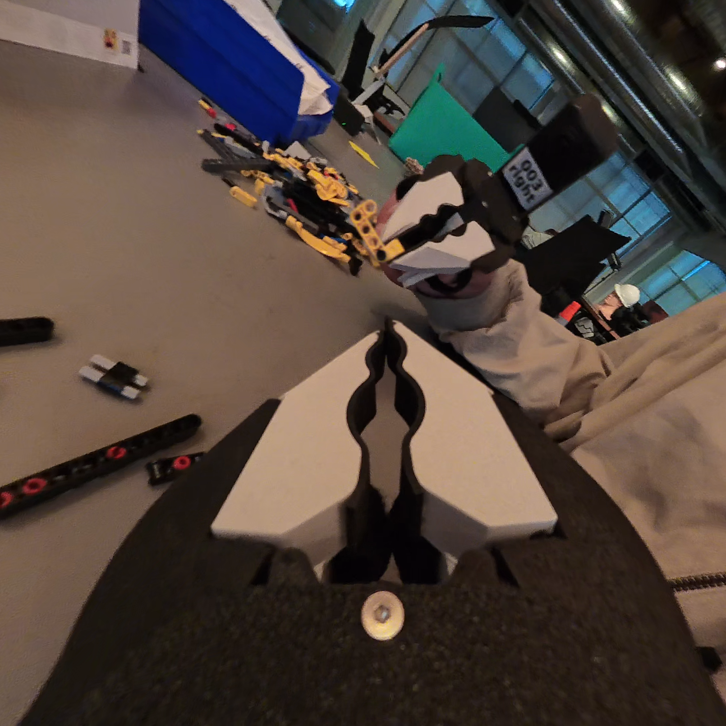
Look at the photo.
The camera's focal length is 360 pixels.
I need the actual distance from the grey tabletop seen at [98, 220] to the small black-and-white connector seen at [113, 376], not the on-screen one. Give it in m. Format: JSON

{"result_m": 0.124}

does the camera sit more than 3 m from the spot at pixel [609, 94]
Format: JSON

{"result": true}

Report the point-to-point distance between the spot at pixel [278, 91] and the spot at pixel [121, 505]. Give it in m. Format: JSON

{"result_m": 0.513}

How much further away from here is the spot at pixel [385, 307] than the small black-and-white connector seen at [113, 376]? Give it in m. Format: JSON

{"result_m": 0.237}

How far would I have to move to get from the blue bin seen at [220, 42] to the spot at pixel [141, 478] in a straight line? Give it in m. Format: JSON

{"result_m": 0.533}

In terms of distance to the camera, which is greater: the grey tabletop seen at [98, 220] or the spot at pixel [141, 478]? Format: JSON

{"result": "grey tabletop seen at [98, 220]"}

